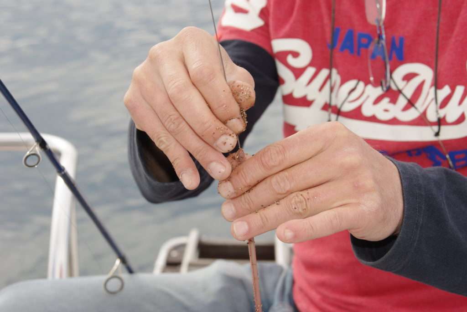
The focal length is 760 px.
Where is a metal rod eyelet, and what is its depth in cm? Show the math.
Position in the image: (115, 278)
Edge pixels: (111, 294), (118, 258)
Apparent span = √((118 - 111)² + (294 - 258)²) = 37 px
Actual span ≈ 3.8 cm
Distance from the camera = focal length · actual span / apparent span = 760 · 3.8 / 37 = 78.1 cm
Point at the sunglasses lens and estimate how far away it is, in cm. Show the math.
Position in the image: (378, 64)
Edge pixels: (376, 40), (383, 89)
Apparent span = √((383 - 376)² + (89 - 40)²) = 49 px
Actual span ≈ 5.0 cm
Distance from the camera = focal length · actual span / apparent span = 760 · 5.0 / 49 = 77.6 cm
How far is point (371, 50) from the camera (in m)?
0.758
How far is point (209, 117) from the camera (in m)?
0.582
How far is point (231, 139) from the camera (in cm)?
58.3
